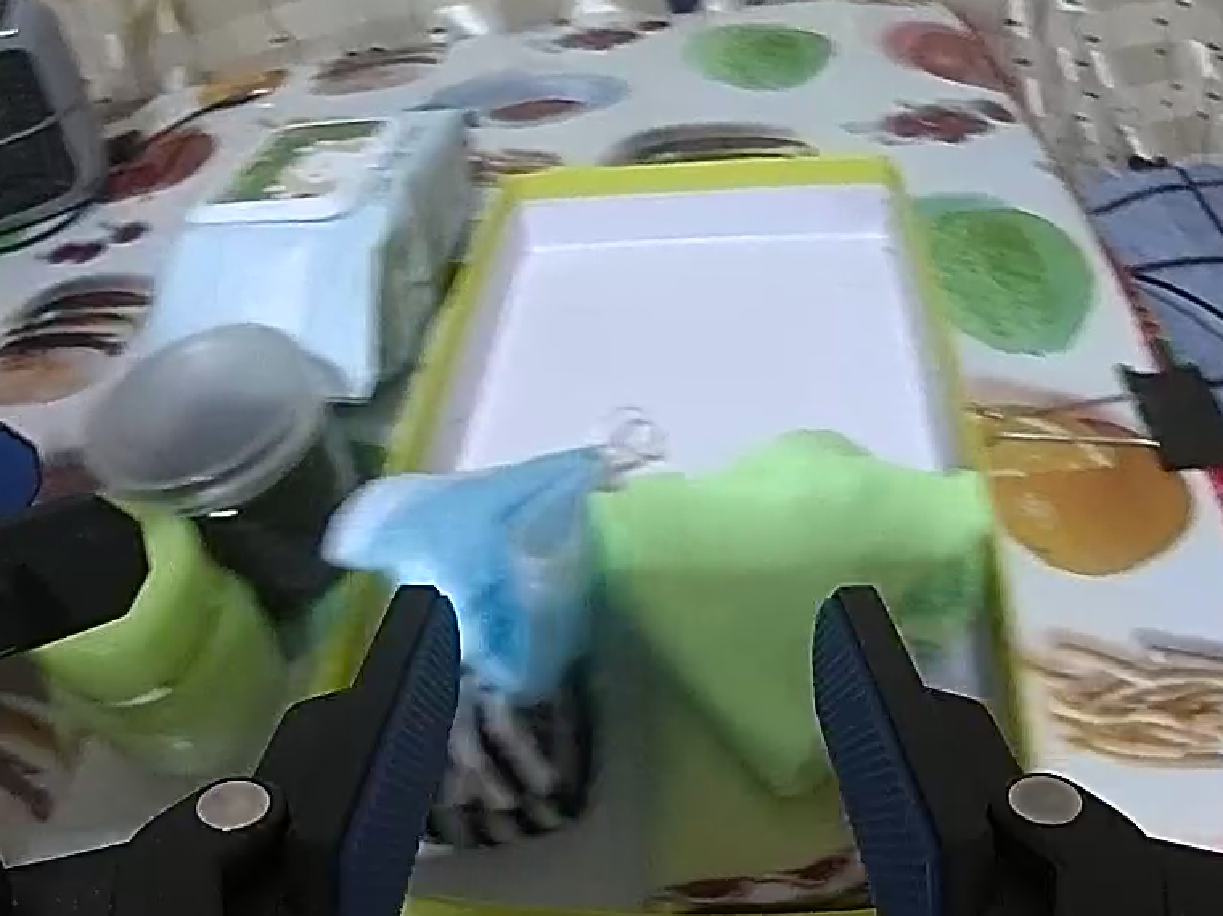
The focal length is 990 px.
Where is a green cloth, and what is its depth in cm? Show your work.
Pixel: (778, 572)
Opposite edges: (667, 676), (903, 468)
Span in the image = sqrt((903 - 667)**2 + (676 - 468)**2) = 315 px
Real span ~ 6.8 cm
Distance = focal length * real span / span in the image = 990 * 6.8 / 315 = 21.4 cm
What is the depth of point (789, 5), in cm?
61.2
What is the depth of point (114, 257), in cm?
45.9
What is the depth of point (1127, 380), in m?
0.30
